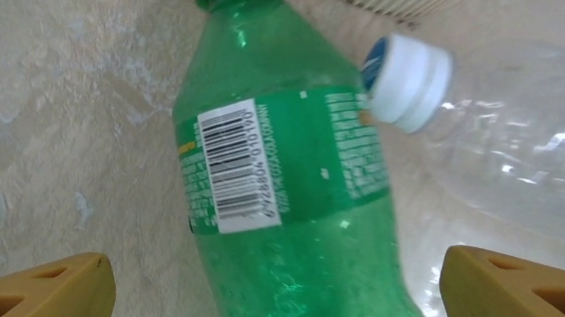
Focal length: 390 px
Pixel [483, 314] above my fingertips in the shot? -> no
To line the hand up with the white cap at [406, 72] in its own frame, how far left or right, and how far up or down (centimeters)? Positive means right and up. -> +4.2, +3.3
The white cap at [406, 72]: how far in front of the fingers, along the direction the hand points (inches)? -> 1.9
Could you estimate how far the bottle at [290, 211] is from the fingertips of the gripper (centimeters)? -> 1.4
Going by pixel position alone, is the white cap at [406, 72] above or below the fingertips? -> above
